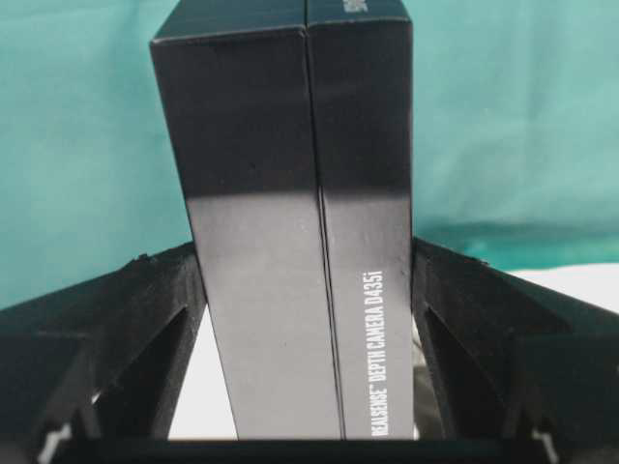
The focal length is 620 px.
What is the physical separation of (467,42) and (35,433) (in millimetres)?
389

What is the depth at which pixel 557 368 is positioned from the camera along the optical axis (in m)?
0.089

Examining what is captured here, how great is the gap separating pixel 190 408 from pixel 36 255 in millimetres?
193

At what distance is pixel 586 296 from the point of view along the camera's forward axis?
51.9 centimetres

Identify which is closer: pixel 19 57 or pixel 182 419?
pixel 19 57

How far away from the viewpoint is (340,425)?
178 millimetres

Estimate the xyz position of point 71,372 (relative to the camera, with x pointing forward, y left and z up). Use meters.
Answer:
(0.089, 0.033, -0.021)

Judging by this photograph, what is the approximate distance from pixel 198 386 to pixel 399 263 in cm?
42.9

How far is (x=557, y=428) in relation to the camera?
8.7 centimetres

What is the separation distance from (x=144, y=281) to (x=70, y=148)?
345 mm

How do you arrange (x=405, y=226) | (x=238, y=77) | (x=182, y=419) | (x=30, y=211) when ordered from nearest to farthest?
(x=238, y=77) < (x=405, y=226) < (x=30, y=211) < (x=182, y=419)

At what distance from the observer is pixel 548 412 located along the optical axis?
8.9 cm

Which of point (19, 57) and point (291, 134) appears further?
point (19, 57)

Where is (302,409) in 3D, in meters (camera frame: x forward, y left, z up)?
(0.172, -0.001, -0.051)

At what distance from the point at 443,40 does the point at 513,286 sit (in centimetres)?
32.6

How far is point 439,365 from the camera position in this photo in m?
0.137

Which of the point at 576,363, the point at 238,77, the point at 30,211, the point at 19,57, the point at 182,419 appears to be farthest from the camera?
the point at 182,419

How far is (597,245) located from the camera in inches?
19.68

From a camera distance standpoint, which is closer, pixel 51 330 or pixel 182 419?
pixel 51 330

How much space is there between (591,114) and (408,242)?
1.192 feet

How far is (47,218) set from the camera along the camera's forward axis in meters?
0.458

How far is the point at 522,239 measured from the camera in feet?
1.644

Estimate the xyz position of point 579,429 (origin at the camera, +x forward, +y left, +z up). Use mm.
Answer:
(86, -40, -29)
